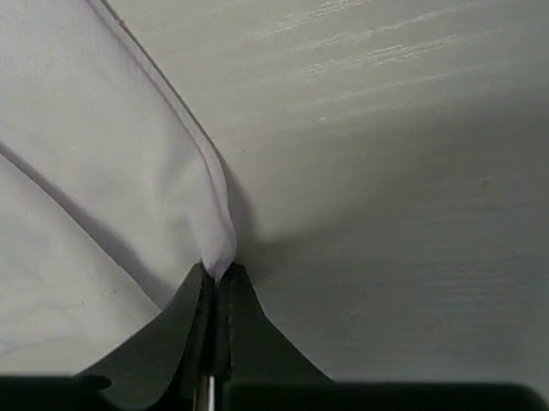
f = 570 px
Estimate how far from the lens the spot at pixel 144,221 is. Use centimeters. 14.5cm.
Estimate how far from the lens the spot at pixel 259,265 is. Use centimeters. 14.1cm.
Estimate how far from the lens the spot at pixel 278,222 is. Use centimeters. 13.2cm.
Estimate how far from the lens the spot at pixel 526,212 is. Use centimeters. 11.3cm.
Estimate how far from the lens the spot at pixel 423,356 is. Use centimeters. 14.1cm.
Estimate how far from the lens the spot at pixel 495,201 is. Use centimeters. 11.4cm.
